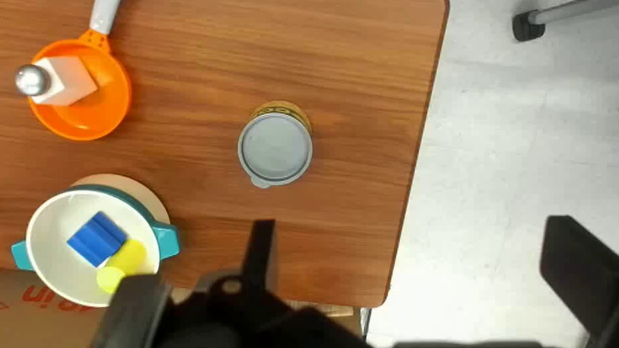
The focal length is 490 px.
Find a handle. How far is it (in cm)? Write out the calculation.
Pixel: (165, 232)
Opposite edges: (163, 223), (171, 256)
Apparent span = sqrt((171 - 163)^2 + (256 - 223)^2) = 34 px
Physical span: about 3.2 cm
Depth = focal length * physical span / apparent span = 490 * 3.2 / 34 = 46.1 cm
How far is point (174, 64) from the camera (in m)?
0.458
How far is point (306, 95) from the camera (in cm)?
47.0
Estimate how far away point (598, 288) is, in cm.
13.0
